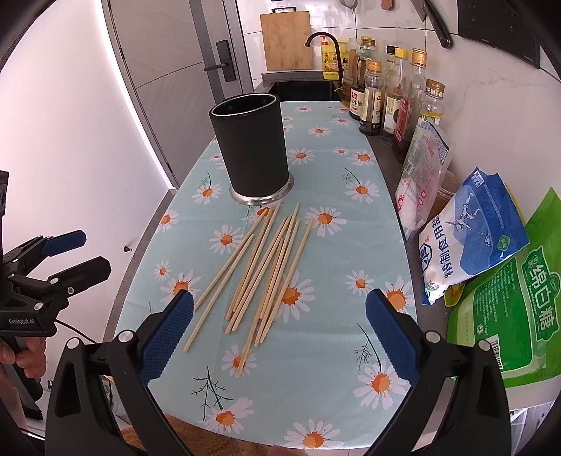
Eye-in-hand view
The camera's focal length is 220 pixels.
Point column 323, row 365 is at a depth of 0.201 metres.
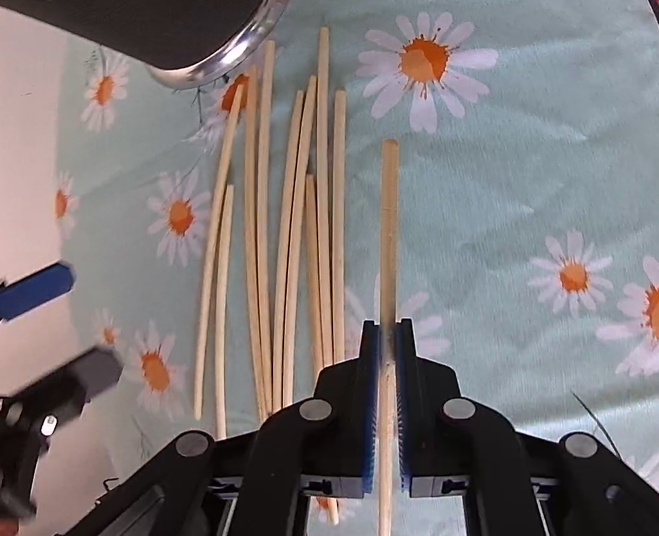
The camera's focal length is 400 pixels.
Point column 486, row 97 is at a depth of 0.148 metres.
